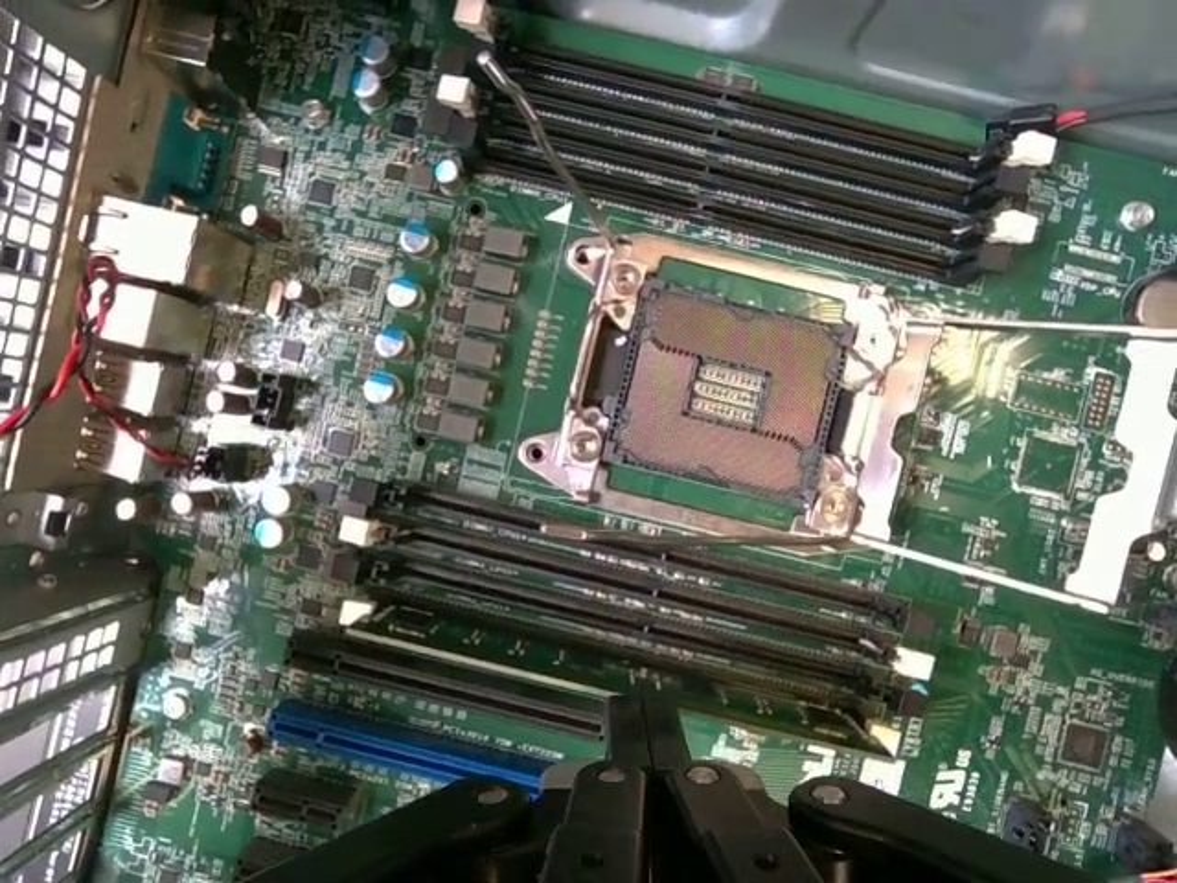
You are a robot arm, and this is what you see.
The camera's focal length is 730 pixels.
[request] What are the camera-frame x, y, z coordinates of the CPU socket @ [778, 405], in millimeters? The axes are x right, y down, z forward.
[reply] (53, -12, 199)
